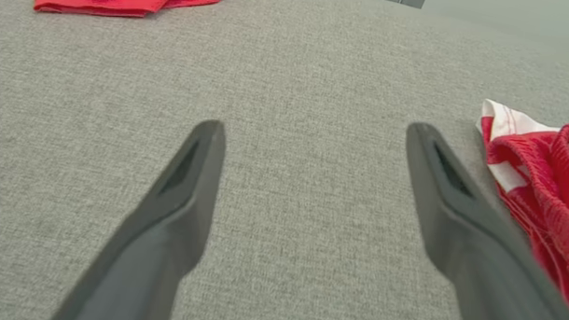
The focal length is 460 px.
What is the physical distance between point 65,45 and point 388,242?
21.4 centimetres

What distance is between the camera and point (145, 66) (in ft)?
0.876

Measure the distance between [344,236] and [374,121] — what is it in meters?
0.086

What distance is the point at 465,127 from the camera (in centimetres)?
28.6

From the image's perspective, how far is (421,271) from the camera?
8.25 inches

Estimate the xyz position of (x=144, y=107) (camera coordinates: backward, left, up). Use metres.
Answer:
(-0.243, 0.074, 0.028)

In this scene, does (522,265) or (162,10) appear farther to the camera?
(162,10)

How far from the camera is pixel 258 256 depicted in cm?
19.9

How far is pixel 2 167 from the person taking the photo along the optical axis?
8.04 inches

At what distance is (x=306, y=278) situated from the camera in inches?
7.75

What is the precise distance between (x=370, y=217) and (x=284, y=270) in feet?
0.173

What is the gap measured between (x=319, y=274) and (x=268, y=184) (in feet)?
0.164

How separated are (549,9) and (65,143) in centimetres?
76.2

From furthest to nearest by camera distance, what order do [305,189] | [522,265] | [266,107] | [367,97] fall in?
[367,97] > [266,107] > [305,189] > [522,265]

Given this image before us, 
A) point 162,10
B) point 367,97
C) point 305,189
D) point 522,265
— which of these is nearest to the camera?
point 522,265

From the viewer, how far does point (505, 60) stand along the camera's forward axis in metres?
0.377

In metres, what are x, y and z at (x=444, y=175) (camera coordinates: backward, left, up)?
(-0.088, -0.031, -0.003)

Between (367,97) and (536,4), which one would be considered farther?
(536,4)

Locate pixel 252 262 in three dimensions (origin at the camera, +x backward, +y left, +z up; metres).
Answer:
(-0.197, 0.013, -0.042)

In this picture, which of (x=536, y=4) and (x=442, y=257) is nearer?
(x=442, y=257)

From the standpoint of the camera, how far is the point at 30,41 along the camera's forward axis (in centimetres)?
26.5

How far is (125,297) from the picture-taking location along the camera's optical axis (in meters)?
0.066

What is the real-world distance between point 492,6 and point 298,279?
0.687 meters
